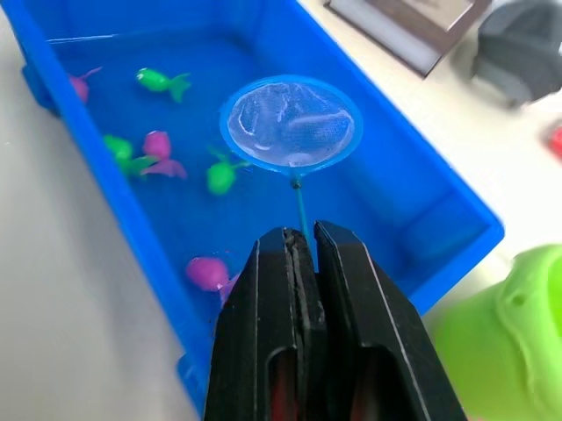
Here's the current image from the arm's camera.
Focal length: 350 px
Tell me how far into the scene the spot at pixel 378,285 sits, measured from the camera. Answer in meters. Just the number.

0.065

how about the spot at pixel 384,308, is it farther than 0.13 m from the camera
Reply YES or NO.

NO

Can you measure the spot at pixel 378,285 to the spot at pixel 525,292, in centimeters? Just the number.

14.5

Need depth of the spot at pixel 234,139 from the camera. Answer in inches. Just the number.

7.1

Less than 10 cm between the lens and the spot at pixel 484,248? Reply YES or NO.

NO

